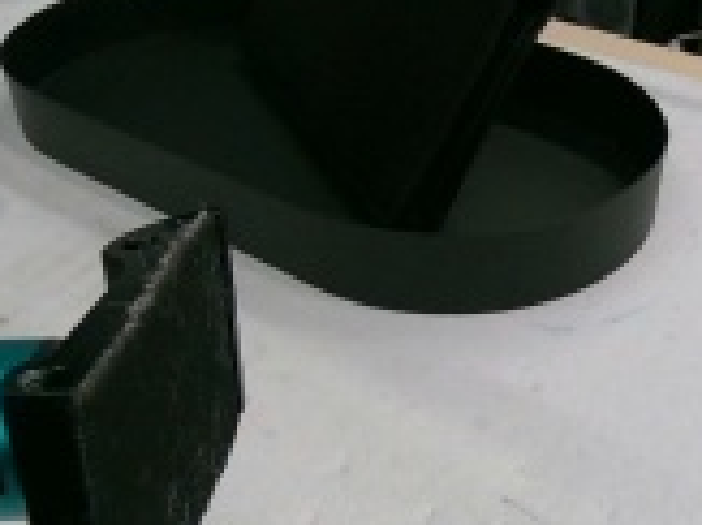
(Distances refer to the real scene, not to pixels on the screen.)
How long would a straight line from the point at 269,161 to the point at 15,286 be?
10.9 cm
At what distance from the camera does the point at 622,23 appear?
159.3 cm
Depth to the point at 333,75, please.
37.5 cm
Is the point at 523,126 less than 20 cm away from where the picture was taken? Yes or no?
no
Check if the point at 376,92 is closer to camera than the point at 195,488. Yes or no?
no
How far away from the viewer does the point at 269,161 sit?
38.0 cm
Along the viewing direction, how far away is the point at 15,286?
32.1 cm
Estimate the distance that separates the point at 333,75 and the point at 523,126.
8.3 cm
